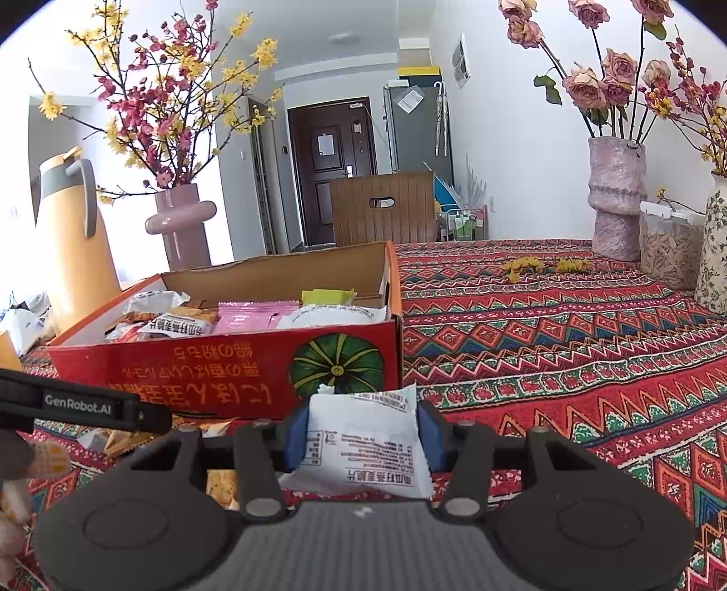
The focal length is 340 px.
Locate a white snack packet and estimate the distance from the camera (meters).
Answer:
[364,441], 0.116 meters

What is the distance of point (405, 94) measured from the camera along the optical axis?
2.52m

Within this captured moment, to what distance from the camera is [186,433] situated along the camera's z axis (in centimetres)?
8.0

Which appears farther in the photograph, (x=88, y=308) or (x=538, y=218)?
(x=538, y=218)

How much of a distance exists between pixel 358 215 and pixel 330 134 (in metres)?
3.81

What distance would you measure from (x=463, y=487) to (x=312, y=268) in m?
0.36

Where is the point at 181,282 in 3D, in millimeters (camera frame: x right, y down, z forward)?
(-254, -63, 417)

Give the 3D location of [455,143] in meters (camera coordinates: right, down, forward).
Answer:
(0.770, -1.552, 2.473)

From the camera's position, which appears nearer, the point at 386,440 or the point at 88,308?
the point at 386,440

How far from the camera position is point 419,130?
8.725ft

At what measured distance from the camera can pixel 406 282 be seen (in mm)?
465

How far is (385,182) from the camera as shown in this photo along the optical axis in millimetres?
1175

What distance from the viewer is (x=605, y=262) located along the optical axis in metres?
0.49

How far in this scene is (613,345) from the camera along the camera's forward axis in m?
0.25

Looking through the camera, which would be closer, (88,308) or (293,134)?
(88,308)

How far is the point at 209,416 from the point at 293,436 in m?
0.16

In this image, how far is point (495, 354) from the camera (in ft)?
0.88

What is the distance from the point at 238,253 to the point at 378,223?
2.08 meters
